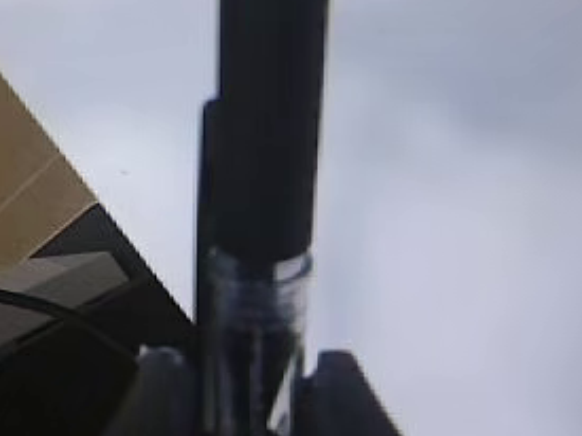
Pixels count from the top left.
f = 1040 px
[INFO] the spot at <64, 7> z distance from camera (inches): 15.4
[INFO] est. distance the spot at <53, 58> to the spot at <456, 233> (inches): 6.5
[INFO] the spot at <53, 58> range from camera (inches): 15.3
[INFO] further back: the spot at <255, 322> or the spot at <432, 288>: spot at <432, 288>
[INFO] the spot at <331, 430> depth estimate (inches): 3.8
[INFO] the spot at <231, 22> distance to camera (inches): 3.8
[INFO] camera-to-spot at <456, 233> distance (inches): 13.8
